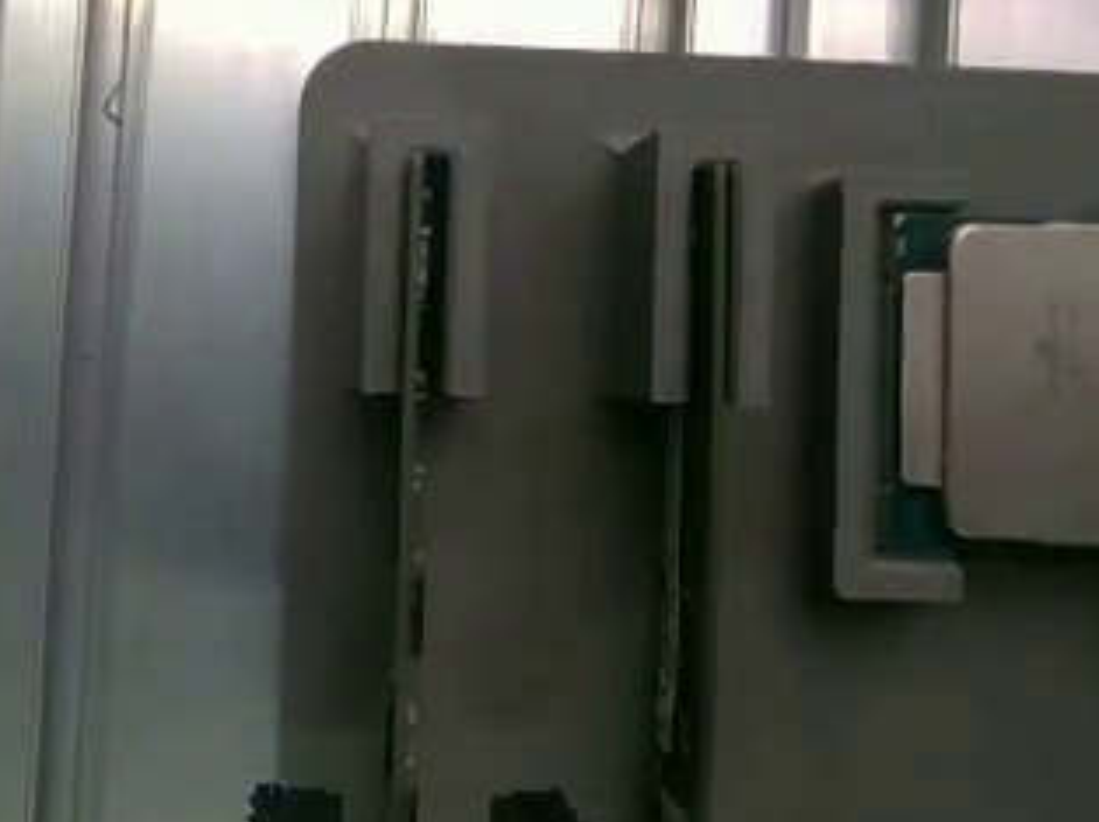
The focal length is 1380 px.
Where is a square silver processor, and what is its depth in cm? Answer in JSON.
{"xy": [1090, 383], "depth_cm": 18.2}
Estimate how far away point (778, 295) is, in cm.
19.4
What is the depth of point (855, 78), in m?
0.198
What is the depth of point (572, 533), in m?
0.192
